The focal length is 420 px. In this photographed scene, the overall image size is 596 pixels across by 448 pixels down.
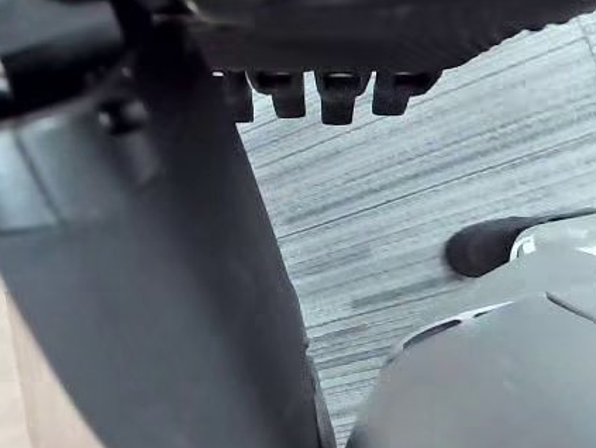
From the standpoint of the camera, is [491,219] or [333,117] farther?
[491,219]

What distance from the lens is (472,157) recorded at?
1.778 ft

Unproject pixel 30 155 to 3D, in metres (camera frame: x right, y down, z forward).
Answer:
(-0.027, -0.007, 0.043)

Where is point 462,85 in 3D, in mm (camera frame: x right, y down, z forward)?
(219, -185, 545)

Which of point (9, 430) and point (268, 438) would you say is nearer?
point (268, 438)

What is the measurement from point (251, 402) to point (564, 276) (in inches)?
4.20

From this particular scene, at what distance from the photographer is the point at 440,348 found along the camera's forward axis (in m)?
0.096

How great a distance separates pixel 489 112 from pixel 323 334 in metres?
0.377

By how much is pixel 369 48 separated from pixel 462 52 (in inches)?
0.70

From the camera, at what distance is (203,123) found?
5.5 cm

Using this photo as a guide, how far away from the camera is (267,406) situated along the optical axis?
0.069 meters

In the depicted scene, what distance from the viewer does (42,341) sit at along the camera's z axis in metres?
0.055

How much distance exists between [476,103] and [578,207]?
0.575 feet

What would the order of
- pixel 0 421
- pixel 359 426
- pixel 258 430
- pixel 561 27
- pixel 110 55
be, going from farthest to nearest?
pixel 0 421, pixel 561 27, pixel 359 426, pixel 258 430, pixel 110 55

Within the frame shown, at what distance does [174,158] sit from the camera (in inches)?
1.99

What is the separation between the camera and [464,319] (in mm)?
112

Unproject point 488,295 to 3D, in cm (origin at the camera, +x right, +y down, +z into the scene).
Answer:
(6.2, 2.3, 14.0)

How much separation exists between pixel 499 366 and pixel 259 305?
0.048 m

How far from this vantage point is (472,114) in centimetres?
54.1

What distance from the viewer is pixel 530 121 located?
0.516 metres

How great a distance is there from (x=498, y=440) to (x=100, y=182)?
0.229 ft

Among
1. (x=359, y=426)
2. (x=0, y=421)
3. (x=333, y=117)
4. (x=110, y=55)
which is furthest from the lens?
(x=0, y=421)

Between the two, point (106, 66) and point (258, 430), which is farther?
point (258, 430)
